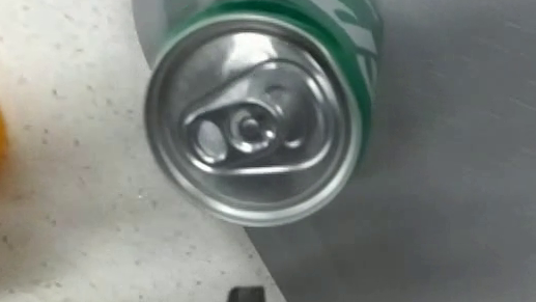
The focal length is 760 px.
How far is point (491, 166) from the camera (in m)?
0.294
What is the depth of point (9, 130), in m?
0.307
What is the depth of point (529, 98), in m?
0.281
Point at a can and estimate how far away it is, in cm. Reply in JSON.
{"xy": [263, 76], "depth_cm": 17.8}
